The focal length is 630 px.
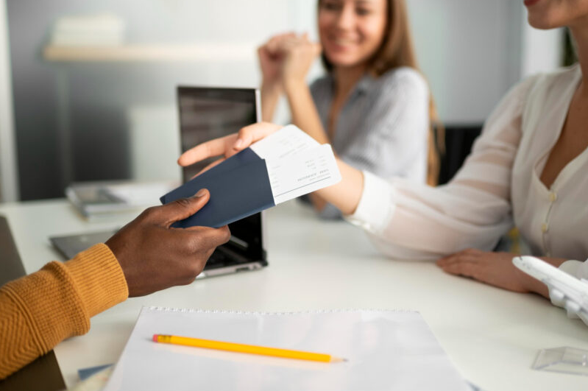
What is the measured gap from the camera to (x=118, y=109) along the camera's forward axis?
261 centimetres

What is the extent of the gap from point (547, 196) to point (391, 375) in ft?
1.74

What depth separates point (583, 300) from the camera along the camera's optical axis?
0.64m

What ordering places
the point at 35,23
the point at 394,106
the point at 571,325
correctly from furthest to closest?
the point at 35,23
the point at 394,106
the point at 571,325

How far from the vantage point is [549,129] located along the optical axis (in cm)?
106

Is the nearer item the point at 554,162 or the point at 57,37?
the point at 554,162

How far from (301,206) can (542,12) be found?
0.85 meters

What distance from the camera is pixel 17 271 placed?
1.03 meters

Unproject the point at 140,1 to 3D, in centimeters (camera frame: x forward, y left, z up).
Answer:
(257, 62, 78)

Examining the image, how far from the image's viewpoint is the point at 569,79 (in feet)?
3.62

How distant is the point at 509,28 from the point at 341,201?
8.68 feet

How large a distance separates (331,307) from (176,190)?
254mm

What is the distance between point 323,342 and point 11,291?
0.32 meters

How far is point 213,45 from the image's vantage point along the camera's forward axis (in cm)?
273

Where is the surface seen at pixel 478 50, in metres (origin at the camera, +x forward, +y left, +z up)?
(3.28, -0.97, 0.76)

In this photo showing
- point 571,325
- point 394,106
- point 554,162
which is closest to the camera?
point 571,325

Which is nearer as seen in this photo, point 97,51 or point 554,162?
point 554,162

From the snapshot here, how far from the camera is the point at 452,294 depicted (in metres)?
0.89

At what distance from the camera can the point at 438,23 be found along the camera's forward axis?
3203 mm

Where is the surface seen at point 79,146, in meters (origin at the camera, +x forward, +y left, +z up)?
(2.57, 0.85, 0.19)

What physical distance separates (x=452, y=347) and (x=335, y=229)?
2.17 feet

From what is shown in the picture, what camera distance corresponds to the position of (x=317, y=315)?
0.75m

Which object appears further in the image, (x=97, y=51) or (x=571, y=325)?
(x=97, y=51)
